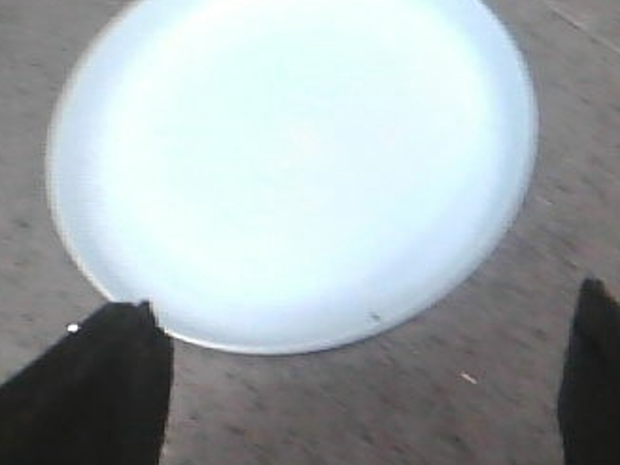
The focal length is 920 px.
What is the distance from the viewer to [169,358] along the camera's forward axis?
0.12 meters

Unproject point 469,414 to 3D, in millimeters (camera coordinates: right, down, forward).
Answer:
(55, 62, 320)

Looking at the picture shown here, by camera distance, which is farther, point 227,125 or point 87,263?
point 227,125

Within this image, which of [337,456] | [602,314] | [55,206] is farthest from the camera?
[55,206]

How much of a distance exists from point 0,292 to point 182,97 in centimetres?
10.2

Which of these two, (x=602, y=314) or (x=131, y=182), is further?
(x=131, y=182)

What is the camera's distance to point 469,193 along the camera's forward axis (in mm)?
348

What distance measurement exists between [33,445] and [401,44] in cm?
31.7

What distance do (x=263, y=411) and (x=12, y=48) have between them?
196 mm

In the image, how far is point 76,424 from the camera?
95 mm

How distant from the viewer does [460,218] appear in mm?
344

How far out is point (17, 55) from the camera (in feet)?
1.32

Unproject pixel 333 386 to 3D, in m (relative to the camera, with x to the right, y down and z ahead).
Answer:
(0.008, 0.054, 0.330)

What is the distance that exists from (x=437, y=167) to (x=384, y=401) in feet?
0.30

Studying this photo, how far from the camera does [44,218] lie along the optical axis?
37.0 centimetres

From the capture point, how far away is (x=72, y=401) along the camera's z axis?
94 mm

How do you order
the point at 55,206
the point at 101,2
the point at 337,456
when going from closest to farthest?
1. the point at 337,456
2. the point at 55,206
3. the point at 101,2

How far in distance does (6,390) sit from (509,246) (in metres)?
0.27

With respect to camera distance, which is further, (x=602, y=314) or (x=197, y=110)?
(x=197, y=110)

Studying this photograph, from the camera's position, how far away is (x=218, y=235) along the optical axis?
1.163ft

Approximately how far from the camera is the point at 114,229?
0.35 m

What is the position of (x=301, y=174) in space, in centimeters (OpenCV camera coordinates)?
(-0.3, -2.3, 36.2)

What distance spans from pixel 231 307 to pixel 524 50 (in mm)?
160
